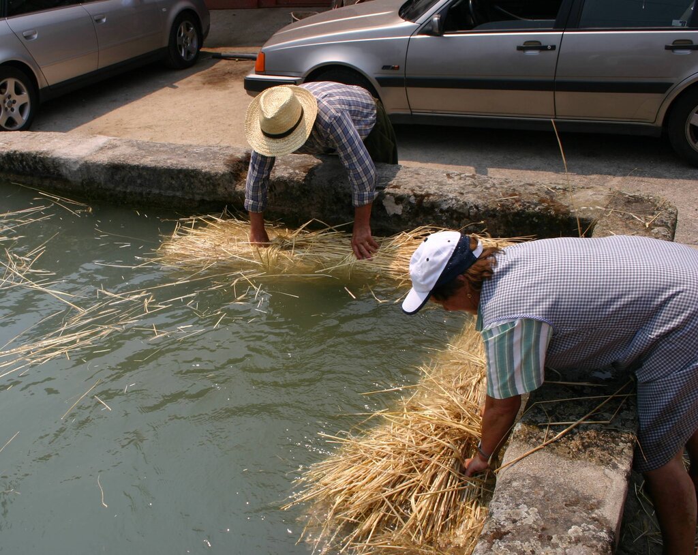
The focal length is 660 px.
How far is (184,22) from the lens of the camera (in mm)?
9703

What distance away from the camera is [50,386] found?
12.1 ft

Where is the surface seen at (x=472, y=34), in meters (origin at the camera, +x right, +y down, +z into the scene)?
(1.12, -2.21, 6.03)

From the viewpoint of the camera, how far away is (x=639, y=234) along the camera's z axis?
3541mm

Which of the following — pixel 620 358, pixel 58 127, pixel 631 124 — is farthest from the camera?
pixel 58 127

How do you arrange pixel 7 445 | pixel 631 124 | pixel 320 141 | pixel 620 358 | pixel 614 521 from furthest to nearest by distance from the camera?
pixel 631 124 > pixel 320 141 > pixel 7 445 > pixel 620 358 > pixel 614 521

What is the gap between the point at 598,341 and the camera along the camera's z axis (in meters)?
2.39

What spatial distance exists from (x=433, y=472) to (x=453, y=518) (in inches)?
8.1

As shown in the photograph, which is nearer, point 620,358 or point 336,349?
point 620,358

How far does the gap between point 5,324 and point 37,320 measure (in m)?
0.20

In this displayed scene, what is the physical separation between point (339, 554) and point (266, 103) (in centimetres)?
261

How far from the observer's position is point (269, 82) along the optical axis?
22.3 ft

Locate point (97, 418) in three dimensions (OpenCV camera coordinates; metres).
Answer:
(-1.31, 0.74, 3.45)

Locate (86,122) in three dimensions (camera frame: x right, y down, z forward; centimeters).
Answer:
(-317, -188, 801)

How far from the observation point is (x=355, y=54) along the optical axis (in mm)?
6363

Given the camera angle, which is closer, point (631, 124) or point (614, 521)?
point (614, 521)

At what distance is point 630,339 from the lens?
2387mm

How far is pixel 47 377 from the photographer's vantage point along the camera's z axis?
374 centimetres

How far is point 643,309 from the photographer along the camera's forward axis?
7.57 feet

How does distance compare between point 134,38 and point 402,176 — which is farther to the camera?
point 134,38

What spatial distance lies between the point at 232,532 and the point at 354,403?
938 millimetres

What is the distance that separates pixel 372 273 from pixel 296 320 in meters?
0.62

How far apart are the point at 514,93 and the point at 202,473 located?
14.6 ft
